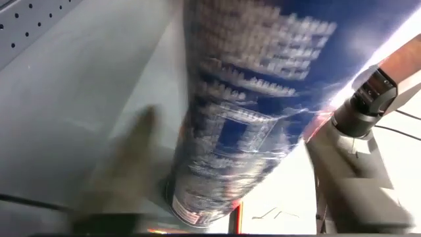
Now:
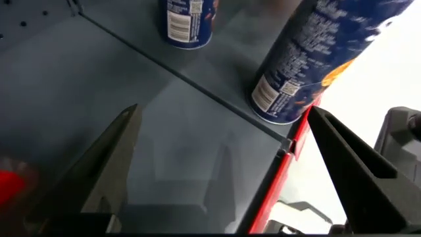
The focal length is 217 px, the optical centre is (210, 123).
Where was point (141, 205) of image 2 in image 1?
out of view
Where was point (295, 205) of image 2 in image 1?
hidden
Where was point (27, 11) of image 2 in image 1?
out of view
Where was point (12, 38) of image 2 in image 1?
out of view
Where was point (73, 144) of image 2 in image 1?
out of view
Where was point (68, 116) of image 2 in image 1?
out of view
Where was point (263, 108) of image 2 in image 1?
[190, 221]
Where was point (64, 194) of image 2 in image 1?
on the gripper
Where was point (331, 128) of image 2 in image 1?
on the gripper
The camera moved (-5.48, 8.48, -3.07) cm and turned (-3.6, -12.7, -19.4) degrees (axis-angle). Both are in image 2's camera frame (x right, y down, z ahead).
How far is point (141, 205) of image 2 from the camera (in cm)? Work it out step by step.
Match in image 1: out of view, so can't triangulate
Depth by eye: about 17.3 cm
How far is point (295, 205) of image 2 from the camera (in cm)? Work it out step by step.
Match in image 1: hidden, so can't triangulate
Depth by eye: about 95.5 cm
